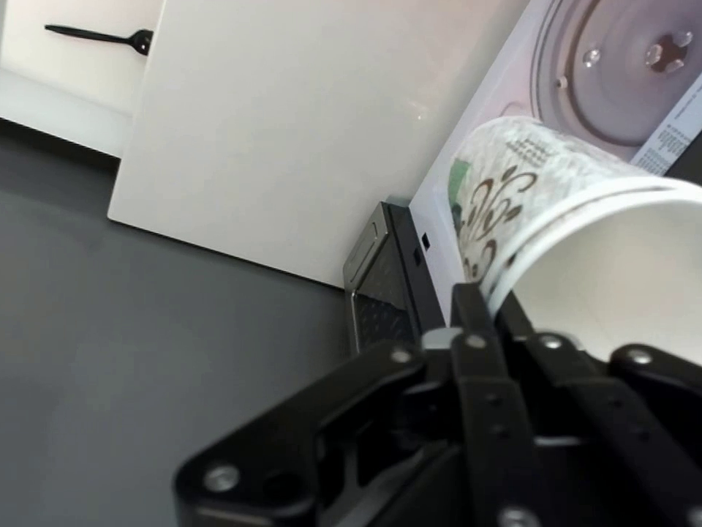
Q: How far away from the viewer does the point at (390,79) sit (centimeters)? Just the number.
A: 53.5
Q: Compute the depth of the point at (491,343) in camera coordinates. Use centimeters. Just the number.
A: 12.6
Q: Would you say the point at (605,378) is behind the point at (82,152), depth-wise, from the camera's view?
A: nope
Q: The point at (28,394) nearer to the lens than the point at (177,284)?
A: yep
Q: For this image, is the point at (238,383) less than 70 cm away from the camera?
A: yep
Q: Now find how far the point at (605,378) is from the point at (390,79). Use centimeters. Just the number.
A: 47.9
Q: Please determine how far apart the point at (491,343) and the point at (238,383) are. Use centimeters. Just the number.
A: 42.6
